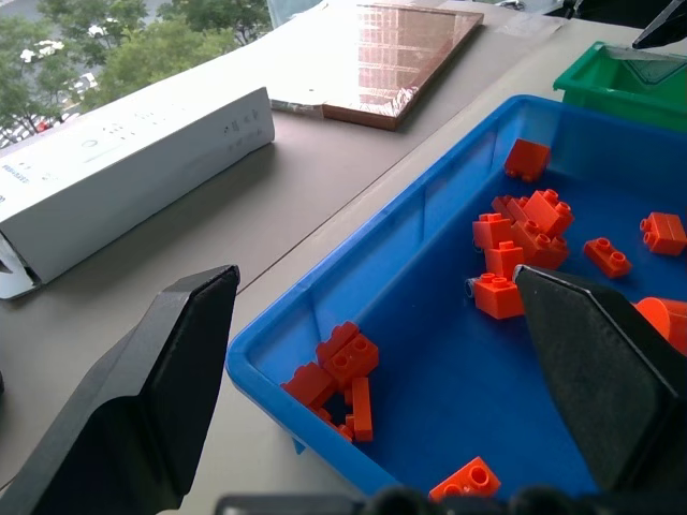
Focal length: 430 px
So how far away from us is the spot at pixel <495, 364> in this picture? Answer in m.
0.241
So how far away from us is the spot at pixel <353, 365> in this picture? Answer in m.
0.223
So how far away from us is the spot at pixel <206, 342> in this picture? Answer in m.
0.080
